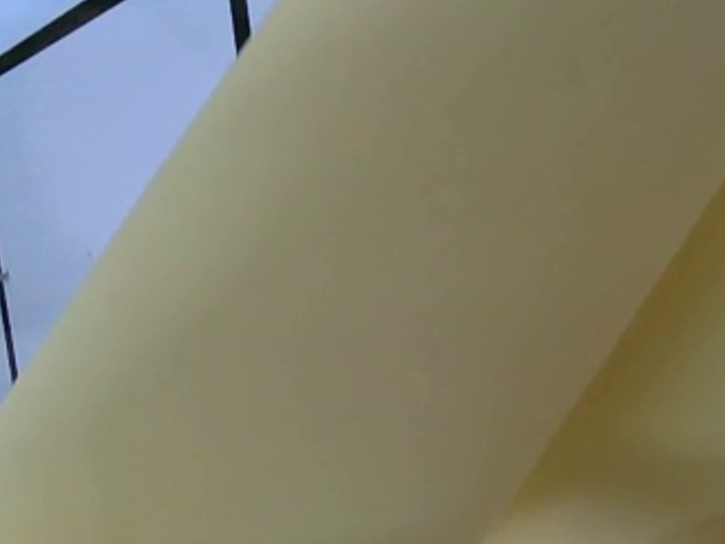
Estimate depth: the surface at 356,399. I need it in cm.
9
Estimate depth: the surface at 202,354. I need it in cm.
9
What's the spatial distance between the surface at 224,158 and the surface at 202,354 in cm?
2
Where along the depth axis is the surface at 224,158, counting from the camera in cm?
9
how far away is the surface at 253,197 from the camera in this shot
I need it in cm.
9
